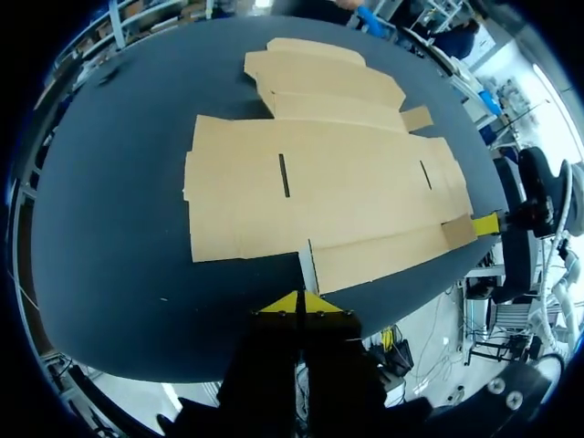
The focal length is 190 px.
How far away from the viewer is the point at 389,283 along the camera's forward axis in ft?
0.56

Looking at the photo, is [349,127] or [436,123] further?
[436,123]

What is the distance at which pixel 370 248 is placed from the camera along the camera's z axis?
0.17 metres

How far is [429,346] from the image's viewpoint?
0.98 metres

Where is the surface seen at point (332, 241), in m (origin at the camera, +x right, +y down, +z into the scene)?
(0.029, 0.014, 0.166)

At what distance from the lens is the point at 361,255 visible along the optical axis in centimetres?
16.8

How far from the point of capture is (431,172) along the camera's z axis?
0.728 feet

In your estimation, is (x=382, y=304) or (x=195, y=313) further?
(x=382, y=304)

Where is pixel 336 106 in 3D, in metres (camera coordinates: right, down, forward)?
(0.046, -0.149, 0.204)

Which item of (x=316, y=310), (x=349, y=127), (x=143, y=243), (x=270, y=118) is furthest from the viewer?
(x=349, y=127)

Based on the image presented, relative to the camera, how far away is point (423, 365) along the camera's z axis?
939 millimetres

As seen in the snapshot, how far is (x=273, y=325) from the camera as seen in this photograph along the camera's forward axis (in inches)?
2.96

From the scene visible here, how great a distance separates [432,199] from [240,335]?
0.27m

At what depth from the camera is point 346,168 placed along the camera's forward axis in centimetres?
18.6

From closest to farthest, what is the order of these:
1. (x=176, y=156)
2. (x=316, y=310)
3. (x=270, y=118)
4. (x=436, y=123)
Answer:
(x=316, y=310) → (x=176, y=156) → (x=270, y=118) → (x=436, y=123)

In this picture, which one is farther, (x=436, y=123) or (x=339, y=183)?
(x=436, y=123)

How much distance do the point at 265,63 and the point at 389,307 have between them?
0.34 metres

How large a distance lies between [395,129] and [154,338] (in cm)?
37.2

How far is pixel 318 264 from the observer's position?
15.6cm

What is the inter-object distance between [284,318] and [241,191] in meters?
0.11

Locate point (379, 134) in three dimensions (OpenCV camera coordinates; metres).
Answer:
(0.101, -0.116, 0.211)

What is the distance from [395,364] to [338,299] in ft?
3.51

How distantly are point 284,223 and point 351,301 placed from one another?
0.301 feet
